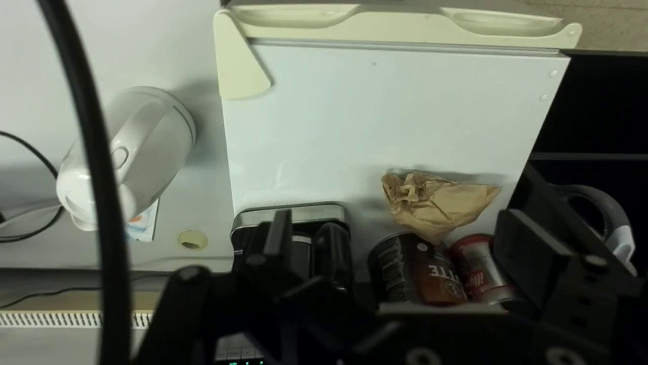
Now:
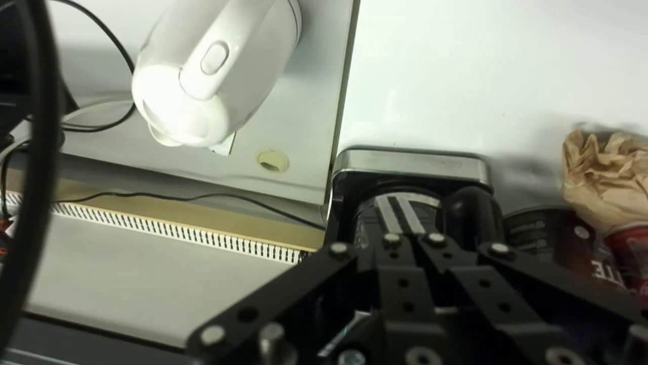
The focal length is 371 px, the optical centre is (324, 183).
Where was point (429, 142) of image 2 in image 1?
[299, 198]
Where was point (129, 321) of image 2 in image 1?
out of view
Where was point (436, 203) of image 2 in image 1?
[308, 240]
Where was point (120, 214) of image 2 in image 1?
[48, 312]
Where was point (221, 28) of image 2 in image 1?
[122, 138]
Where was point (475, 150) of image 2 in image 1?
[333, 198]
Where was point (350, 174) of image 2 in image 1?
[242, 230]
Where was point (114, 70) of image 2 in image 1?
[40, 183]
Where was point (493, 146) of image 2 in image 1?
[344, 194]
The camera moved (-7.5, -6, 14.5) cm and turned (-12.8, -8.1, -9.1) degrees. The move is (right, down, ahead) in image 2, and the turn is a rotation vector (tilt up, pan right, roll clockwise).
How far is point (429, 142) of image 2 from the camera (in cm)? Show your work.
Match in image 1: (299, 198)
Lens distortion: small
With the camera's turn undone = (299, 198) rotated by (12.8, 8.1, 9.1) degrees = (356, 115)
Shift in x = 356 - 429 = -73 px
Pixels from centre = 356 - 324 = 32 px
Depth = (focal length * move right - pixels from centre * move ahead) / shift = (371 * (-7.5) - 32 * 14.5) / (-73) = (-2782.5 - 464) / (-73) = -3246.5 / (-73) = 44.5 cm
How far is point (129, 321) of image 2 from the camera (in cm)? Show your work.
Match in image 1: out of view, so can't triangulate
Estimated depth ≈ 65.9 cm
